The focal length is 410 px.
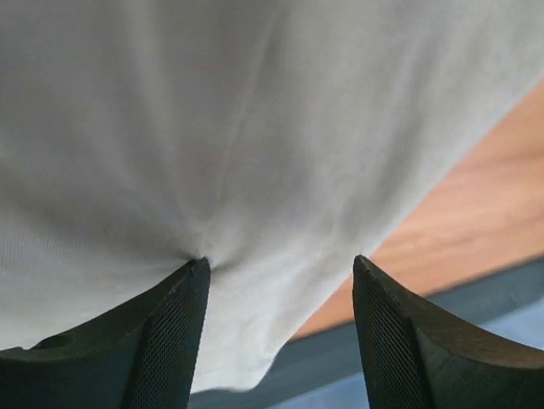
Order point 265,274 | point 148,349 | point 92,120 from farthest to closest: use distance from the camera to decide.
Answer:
point 265,274 > point 92,120 > point 148,349

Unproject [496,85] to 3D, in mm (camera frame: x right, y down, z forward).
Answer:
(81, -43, 144)

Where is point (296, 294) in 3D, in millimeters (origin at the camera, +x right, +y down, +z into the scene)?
(11, 42, 188)

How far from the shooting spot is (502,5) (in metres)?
0.121

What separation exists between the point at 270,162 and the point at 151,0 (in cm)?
5.9

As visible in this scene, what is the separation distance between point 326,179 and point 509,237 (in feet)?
0.559

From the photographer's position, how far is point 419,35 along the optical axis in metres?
0.118

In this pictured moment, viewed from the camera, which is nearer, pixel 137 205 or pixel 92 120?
pixel 92 120

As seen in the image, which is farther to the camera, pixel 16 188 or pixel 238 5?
pixel 16 188

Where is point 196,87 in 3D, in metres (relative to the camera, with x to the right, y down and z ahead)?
(-0.020, -0.032, 0.111)

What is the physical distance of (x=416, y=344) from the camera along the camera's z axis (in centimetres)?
7.5

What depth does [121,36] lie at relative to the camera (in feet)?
0.317

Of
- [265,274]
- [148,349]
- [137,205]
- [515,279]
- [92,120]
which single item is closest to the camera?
[148,349]

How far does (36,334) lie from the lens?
0.535ft

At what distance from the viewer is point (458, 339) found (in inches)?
2.88

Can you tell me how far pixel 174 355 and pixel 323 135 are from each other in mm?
78

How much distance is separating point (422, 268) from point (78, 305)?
0.181 metres

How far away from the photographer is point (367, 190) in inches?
6.20

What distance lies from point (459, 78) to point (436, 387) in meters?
0.108

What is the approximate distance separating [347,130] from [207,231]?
0.061m

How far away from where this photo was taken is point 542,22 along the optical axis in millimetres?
130

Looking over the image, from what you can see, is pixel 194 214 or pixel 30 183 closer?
pixel 30 183

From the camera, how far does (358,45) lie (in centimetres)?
11.3
